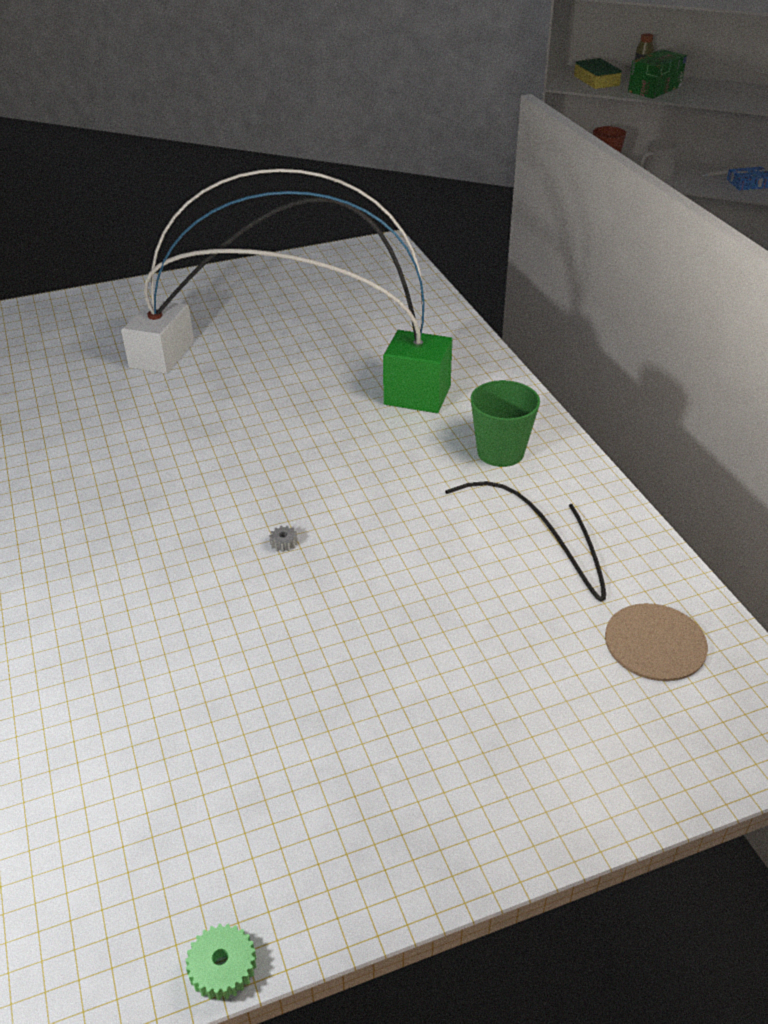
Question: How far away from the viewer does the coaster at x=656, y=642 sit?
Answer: 1.00 metres.

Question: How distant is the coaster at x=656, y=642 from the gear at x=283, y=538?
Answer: ~0.42 metres

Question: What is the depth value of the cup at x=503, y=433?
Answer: Somewhere near 1.18 metres.

